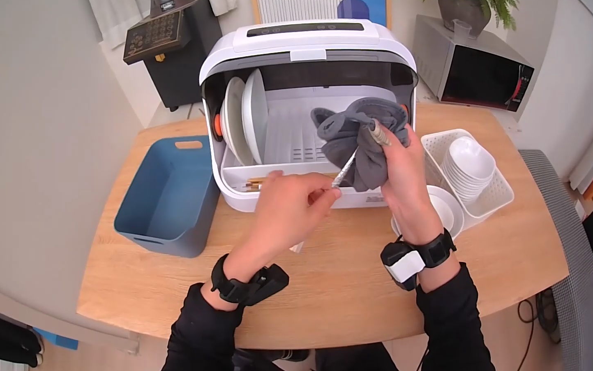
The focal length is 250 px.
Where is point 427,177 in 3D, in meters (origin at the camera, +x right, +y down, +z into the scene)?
(0.263, -0.019, 0.457)

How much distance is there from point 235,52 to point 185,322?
0.40m

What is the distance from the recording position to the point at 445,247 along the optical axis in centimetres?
26.6

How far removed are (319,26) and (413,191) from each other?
0.28m

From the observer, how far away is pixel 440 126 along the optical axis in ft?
2.05

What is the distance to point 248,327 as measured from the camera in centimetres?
35.9

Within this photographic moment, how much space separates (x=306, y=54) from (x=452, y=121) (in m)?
0.57

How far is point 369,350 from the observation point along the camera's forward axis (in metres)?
0.54

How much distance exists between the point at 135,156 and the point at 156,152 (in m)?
0.22

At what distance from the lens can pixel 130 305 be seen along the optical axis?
378 millimetres

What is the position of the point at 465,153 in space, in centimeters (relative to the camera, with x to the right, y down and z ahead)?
(32.7, -6.5, 40.6)

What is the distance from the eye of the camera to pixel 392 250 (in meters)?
0.28

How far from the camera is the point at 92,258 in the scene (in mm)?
448

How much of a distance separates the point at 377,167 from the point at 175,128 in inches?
25.88

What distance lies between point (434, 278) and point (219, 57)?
0.45m

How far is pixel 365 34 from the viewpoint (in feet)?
1.07

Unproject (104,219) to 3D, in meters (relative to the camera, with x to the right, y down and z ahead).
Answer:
(-0.491, 0.082, 0.508)

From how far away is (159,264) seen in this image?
43.3 centimetres
